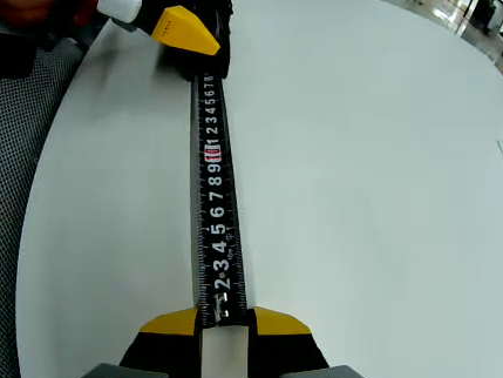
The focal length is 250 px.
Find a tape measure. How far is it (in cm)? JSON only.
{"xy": [221, 303], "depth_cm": 10.7}
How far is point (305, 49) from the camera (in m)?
0.229
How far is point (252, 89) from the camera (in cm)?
20.0
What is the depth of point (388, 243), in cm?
14.2
